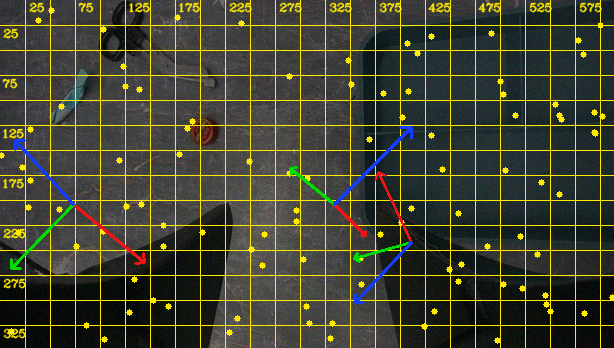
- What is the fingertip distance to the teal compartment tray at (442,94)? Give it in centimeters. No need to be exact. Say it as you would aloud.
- Sixteen centimetres
